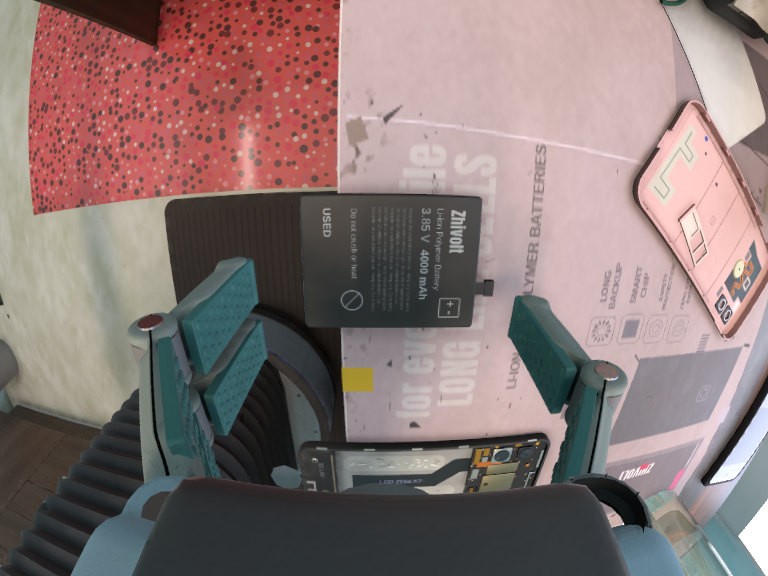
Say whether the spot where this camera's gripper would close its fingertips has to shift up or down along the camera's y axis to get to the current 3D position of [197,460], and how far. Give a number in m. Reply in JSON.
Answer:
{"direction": "down", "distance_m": 0.018}

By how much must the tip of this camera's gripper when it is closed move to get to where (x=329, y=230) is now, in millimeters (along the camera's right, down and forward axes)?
(-24, -38, 23)

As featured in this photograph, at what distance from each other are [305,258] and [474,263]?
0.247 feet

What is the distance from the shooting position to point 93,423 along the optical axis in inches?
45.16

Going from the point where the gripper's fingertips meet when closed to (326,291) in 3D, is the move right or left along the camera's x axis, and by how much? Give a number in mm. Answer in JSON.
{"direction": "left", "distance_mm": 26}

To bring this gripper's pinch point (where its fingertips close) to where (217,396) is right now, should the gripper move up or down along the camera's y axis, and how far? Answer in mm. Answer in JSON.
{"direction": "down", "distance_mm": 20}

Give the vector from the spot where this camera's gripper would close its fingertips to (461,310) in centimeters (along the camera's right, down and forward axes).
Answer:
(3.6, -0.3, 3.7)

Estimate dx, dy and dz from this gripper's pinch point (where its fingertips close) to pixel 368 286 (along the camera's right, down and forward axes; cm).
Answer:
(-0.7, -1.4, 3.2)

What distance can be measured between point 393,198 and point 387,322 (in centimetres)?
5.7

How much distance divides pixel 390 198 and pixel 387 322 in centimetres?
5.7

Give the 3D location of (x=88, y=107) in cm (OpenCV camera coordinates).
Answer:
(-89.5, -54.7, 76.3)

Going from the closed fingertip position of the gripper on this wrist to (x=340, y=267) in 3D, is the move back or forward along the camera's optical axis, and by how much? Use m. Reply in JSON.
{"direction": "forward", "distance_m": 0.029}

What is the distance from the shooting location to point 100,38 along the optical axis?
691 mm

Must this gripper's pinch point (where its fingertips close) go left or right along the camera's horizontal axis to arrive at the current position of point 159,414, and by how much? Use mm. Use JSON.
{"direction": "left", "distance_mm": 42}

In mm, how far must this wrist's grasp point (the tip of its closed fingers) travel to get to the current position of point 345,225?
49

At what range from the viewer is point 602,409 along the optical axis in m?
0.077

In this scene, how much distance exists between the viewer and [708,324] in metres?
0.182

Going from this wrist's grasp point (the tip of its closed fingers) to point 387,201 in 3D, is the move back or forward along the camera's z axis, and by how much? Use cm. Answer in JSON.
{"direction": "forward", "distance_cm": 1.9}

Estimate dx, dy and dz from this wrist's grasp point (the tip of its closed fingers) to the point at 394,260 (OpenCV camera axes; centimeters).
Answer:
(0.4, -2.5, 2.8)

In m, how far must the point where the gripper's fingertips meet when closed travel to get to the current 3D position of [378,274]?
0.036
